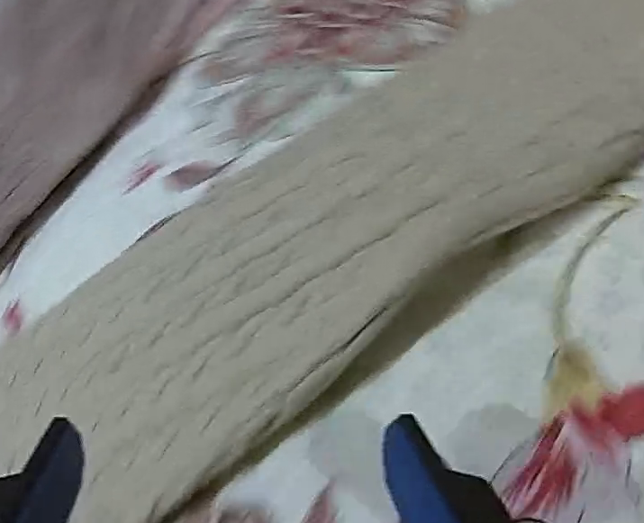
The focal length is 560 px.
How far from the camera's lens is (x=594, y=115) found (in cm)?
14.4

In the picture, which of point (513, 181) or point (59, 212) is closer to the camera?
point (513, 181)

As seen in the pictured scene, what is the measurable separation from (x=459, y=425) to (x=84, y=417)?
0.149 metres

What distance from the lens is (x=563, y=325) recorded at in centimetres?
12.7

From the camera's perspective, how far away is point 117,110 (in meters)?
0.282

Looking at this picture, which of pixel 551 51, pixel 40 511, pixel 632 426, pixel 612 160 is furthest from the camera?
pixel 551 51

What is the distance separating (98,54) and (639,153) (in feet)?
0.820

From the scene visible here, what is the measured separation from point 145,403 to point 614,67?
0.194 m

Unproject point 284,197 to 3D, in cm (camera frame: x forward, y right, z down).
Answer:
(19.7, -1.3, -2.3)

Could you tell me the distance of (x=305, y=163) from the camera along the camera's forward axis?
19.9 cm

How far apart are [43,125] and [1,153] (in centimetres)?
2.8

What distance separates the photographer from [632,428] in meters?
0.107

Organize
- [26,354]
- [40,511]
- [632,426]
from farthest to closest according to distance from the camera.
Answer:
[26,354] > [632,426] > [40,511]

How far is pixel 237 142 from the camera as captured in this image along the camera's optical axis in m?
0.228

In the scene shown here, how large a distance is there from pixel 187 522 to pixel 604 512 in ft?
0.392

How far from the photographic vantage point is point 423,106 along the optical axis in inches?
7.16

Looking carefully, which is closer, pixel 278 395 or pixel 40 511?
pixel 40 511

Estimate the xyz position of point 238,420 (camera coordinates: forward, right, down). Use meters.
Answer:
(0.159, -0.024, 0.048)

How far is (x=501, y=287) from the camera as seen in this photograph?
0.460 feet

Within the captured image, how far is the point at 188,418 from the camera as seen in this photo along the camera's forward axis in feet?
0.562

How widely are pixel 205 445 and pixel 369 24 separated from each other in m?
0.177

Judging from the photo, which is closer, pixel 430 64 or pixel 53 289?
pixel 430 64

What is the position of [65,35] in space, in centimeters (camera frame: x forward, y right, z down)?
(24.1, -12.5, -11.7)
